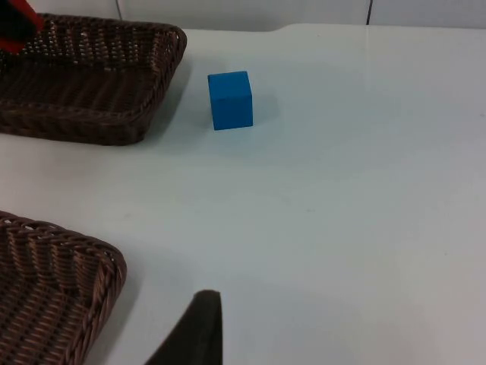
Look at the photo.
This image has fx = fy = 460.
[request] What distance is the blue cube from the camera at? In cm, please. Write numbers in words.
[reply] fifty-five centimetres
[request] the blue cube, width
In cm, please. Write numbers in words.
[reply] five centimetres
